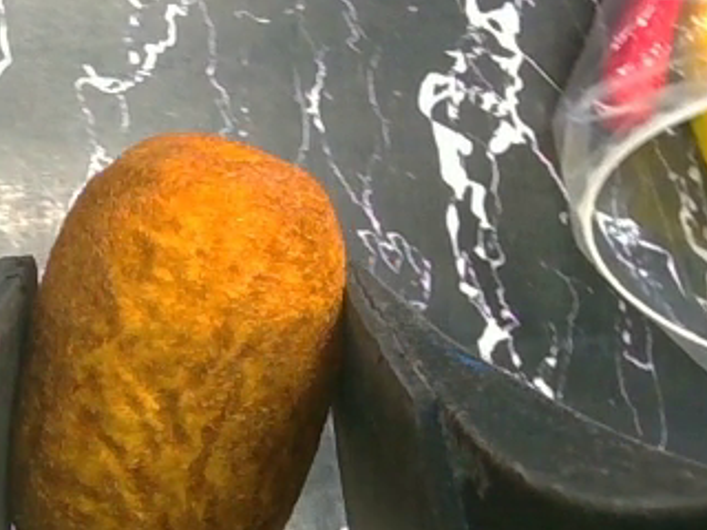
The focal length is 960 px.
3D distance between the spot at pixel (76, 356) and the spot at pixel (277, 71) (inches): 10
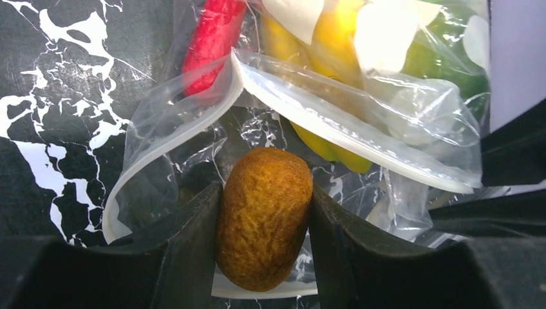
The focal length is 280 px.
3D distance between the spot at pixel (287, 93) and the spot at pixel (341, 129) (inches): 1
